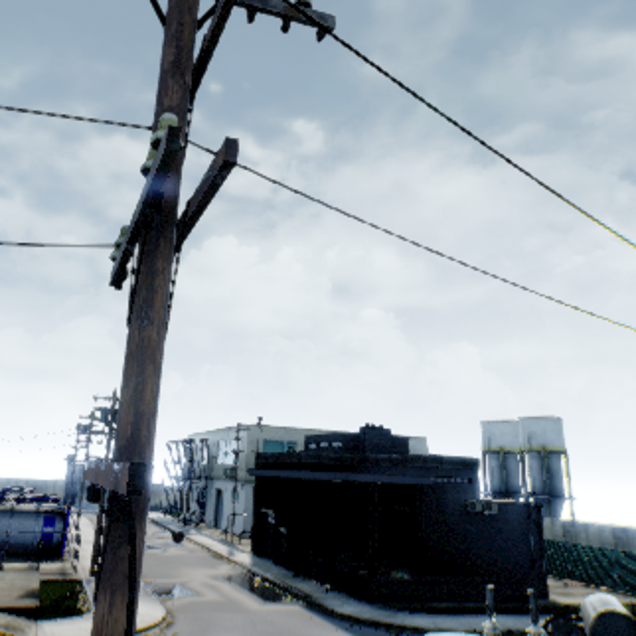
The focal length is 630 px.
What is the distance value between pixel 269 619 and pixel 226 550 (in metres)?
22.7

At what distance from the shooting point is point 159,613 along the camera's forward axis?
27.1 meters

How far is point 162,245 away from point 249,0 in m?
2.11

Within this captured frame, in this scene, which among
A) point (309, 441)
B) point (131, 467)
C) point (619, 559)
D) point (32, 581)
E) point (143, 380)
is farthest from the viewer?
point (309, 441)

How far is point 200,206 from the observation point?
3.18 meters

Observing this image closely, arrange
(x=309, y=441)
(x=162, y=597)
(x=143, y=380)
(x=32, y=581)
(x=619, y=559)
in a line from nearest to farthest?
(x=143, y=380) → (x=32, y=581) → (x=162, y=597) → (x=619, y=559) → (x=309, y=441)

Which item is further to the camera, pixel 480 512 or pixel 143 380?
pixel 480 512

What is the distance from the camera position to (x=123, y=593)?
10.3 feet

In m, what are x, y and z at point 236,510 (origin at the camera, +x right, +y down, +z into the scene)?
(-8.19, 17.85, 61.55)

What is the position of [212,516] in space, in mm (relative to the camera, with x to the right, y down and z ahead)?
(-11731, 20716, 69064)

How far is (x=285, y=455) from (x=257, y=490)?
6405 millimetres

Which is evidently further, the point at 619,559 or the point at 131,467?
the point at 619,559

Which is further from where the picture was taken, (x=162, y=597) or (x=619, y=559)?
(x=619, y=559)

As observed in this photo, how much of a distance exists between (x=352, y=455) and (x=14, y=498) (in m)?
26.5

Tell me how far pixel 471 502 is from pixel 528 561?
4916mm

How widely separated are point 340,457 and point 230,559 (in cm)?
1104

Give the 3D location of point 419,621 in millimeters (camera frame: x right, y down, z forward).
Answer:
(4146, 12875, 29362)

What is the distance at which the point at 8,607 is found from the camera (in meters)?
24.1

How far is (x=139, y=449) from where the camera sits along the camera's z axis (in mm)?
3305

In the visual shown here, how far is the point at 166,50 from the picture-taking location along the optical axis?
3865mm

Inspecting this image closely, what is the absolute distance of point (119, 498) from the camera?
8.54ft

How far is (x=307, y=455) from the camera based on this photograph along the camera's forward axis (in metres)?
42.2

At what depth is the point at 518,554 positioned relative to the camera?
37.9 meters
